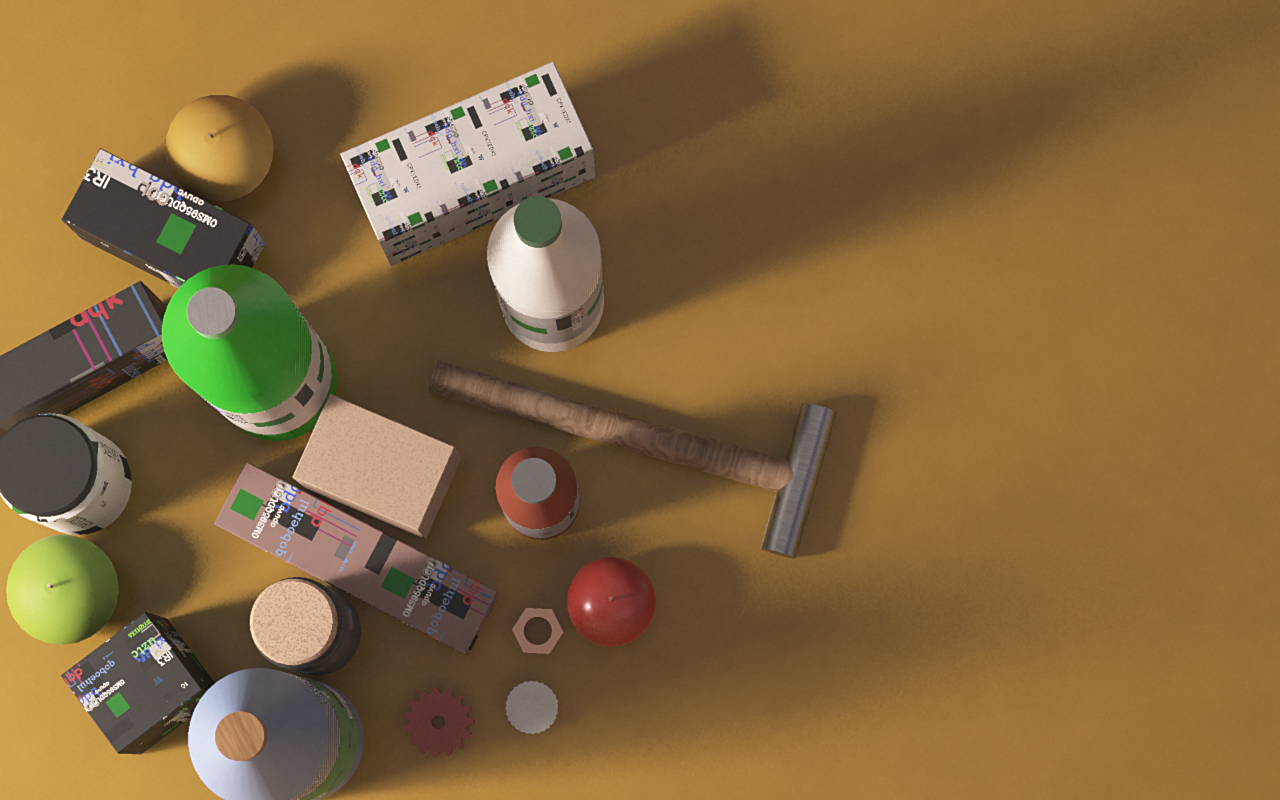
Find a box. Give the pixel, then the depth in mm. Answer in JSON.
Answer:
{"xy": [470, 163], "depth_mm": 1904}

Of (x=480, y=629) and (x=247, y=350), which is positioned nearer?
(x=247, y=350)

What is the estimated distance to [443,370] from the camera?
1956 millimetres

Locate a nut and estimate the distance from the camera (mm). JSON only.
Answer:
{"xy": [524, 622], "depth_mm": 1939}

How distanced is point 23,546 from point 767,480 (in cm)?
54.3

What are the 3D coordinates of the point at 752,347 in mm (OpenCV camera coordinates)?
(83, -39, 1983)

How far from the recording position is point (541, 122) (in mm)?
1908

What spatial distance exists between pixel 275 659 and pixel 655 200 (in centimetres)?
45.4

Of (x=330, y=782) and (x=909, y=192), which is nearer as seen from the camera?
(x=330, y=782)

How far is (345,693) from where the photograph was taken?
1.949 metres

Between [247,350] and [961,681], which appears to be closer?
[247,350]

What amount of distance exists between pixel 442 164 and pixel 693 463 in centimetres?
28.1

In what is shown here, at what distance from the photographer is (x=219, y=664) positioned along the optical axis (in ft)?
6.403

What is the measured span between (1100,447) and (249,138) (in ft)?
2.157

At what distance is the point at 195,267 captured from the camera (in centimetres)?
191.3

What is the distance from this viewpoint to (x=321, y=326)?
6.511 ft

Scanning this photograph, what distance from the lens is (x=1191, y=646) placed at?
1954 millimetres

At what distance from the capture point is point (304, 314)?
1.986 metres

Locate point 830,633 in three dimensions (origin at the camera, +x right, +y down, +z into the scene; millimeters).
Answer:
(138, 169, 1955)
